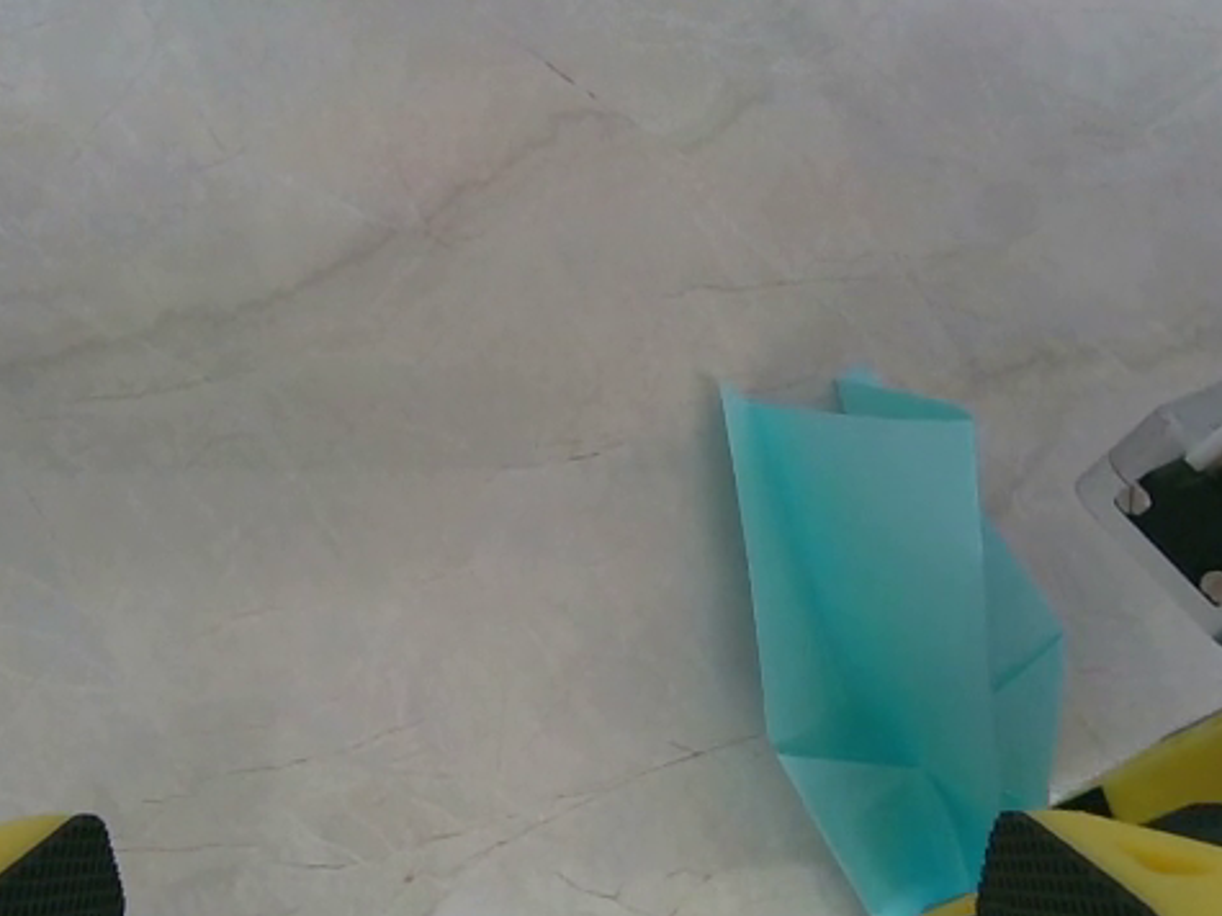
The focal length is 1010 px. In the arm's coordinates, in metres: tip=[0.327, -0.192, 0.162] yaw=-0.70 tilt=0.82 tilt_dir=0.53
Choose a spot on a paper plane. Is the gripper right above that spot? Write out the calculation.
Paper plane: pixel (875, 611)
Where the gripper would land: (327, 831)
Gap right in the picture ≈ 0.141 m
Gap up in the picture ≈ 0.055 m
Picture right, in the arm's axes = (cos(yaw), sin(yaw)) = (cos(-0.70), sin(-0.70)) = (0.765, -0.644)
Picture up, in the arm's axes = (-sin(yaw), cos(yaw)) = (0.644, 0.765)
Move = gap right · picture right + gap up · picture up = 0.141 · (0.765, -0.644) + 0.055 · (0.644, 0.765) = (0.143, -0.049) m
Goal = tip + move = (0.327, -0.192) + (0.143, -0.049) = (0.470, -0.241) m
Length of the move = √(0.143² + (-0.049)²) = 0.151 m
Lined up (within 0.02 m)? 0.151 ≥ 0.02, so no
